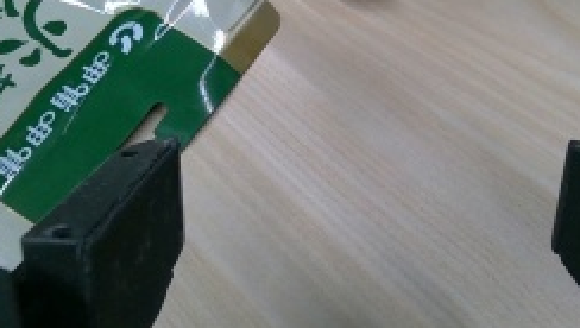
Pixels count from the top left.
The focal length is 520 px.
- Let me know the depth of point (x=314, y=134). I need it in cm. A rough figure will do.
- 16 cm
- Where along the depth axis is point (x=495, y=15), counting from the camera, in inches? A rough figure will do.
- 7 in
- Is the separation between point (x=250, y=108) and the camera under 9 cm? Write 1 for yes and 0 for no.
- 0
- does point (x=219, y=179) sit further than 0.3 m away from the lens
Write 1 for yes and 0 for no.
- 0
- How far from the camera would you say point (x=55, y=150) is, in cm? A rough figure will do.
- 16 cm
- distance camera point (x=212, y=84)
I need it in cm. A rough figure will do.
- 17 cm
